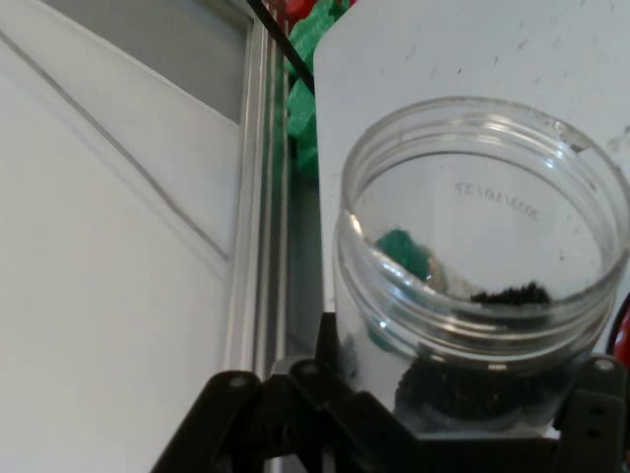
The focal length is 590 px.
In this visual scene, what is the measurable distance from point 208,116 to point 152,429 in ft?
1.586

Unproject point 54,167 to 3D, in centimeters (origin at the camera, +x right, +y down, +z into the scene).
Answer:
(-29.2, -7.8, 67.3)

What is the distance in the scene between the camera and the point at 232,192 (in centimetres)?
85.3

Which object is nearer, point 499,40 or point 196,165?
point 499,40

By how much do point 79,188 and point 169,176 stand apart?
5.23 inches

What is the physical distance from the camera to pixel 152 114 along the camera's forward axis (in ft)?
2.700

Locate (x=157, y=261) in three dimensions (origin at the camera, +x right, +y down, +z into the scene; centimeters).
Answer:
(-18.9, 3.0, 71.0)

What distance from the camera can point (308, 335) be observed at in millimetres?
804

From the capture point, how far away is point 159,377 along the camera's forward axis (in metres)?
0.635

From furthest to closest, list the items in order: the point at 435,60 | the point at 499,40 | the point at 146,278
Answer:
the point at 146,278 → the point at 435,60 → the point at 499,40

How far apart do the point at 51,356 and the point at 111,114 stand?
0.338 m

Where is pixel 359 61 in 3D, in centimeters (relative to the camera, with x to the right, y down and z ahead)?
(5.3, -20.8, 71.1)

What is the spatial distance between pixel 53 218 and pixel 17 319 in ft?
0.417

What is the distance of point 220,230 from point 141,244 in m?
0.126

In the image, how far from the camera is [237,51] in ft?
3.449

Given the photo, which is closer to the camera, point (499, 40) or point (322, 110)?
point (499, 40)

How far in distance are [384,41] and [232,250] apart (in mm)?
319

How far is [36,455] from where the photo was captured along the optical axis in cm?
51.5

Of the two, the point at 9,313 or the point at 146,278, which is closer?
the point at 9,313

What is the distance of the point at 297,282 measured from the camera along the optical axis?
2.625 feet

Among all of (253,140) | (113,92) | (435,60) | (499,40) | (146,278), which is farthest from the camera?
(253,140)

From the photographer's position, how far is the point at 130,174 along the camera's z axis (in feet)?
2.446

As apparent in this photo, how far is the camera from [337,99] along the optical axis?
0.714 m
